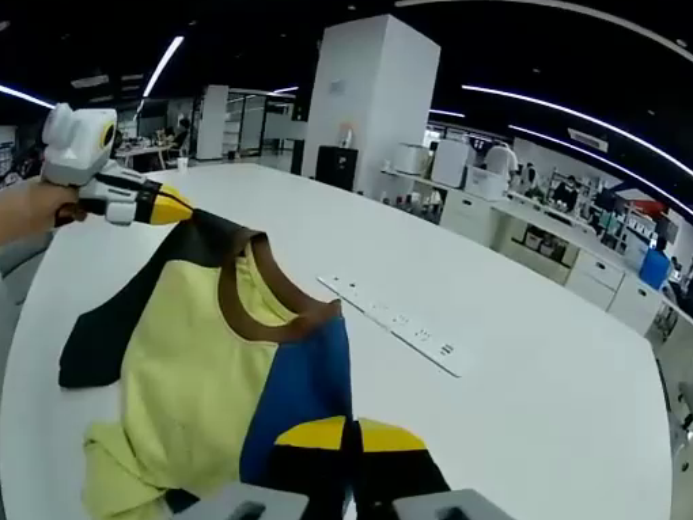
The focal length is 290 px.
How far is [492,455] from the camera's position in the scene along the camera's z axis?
21.4 cm

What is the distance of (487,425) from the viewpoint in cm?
25.2

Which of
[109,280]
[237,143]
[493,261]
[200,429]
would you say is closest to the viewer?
[200,429]

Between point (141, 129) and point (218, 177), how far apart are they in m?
5.446

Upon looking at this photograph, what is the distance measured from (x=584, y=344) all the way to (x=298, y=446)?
1.951 feet

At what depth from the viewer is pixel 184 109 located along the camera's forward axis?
4.857 metres

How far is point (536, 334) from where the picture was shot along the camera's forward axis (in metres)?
0.428

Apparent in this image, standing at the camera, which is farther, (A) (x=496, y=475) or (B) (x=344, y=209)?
(B) (x=344, y=209)

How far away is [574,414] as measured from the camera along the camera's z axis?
0.250 m

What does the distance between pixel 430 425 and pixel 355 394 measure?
0.088m

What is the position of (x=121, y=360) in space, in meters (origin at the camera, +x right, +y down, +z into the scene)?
(-0.246, 0.103, 0.227)

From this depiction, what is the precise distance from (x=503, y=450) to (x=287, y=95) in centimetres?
656.5

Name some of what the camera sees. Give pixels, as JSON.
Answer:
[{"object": "brown collar", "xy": [264, 303]}]

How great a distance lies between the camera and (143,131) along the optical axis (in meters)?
4.515

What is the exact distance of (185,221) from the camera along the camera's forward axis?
0.262 metres

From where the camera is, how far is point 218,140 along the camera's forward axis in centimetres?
534.6

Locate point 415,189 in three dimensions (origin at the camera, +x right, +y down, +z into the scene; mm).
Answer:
(801, -837, 3239)

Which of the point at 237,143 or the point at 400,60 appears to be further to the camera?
the point at 237,143
